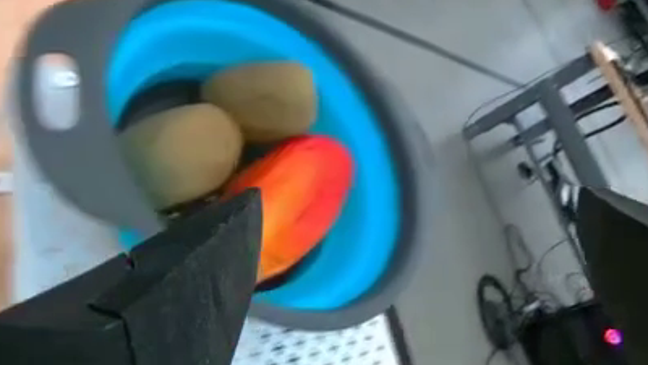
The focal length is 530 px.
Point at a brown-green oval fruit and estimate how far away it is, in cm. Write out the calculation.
Location: (264, 93)
Edge pixels: (256, 64), (265, 140)
Span in pixels = √((265 − 256)² + (140 − 64)²) = 77 px
Actual span ≈ 4.5 cm
Depth = focal length × actual span / span in pixels = 530 × 4.5 / 77 = 31.0 cm
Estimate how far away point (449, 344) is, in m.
1.905
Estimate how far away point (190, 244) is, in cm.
8.0
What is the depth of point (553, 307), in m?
2.351
